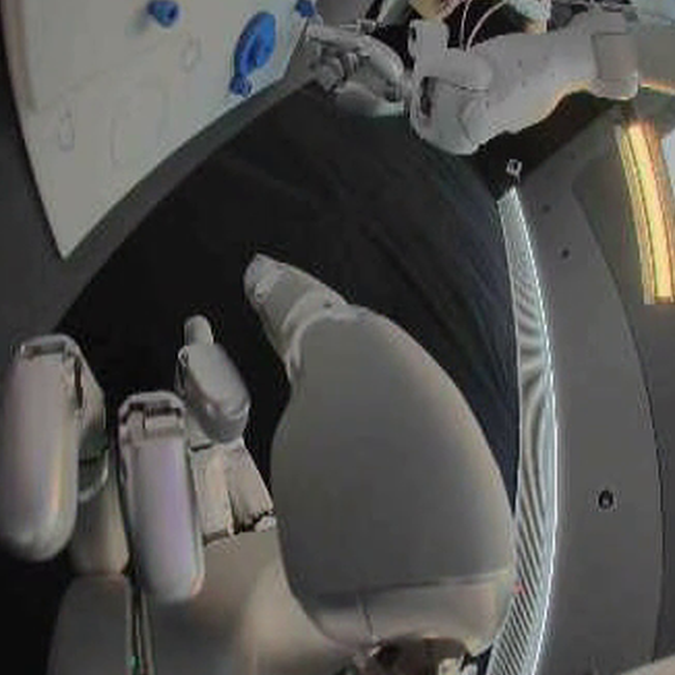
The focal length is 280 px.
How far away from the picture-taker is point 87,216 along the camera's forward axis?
5.89 inches

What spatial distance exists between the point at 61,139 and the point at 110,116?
4.0 centimetres

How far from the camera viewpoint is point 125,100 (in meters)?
0.125

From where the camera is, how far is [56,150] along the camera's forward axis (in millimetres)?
91

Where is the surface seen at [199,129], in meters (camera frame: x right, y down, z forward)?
(-0.140, -0.186, 0.249)

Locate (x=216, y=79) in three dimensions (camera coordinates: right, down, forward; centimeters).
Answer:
(-10.8, -20.9, 21.8)

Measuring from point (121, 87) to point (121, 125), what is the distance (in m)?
0.026

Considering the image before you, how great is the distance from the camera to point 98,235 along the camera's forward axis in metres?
0.184

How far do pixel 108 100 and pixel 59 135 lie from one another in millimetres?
38

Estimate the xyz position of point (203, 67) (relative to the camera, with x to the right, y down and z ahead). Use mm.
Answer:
(-105, -194, 185)

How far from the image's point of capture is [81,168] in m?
0.119

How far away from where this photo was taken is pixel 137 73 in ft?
0.396

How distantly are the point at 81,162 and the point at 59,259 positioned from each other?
0.074m

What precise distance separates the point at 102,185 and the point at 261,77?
0.860ft

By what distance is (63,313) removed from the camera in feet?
0.574

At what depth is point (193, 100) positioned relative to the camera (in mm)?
204

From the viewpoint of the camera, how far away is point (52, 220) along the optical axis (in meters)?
0.114
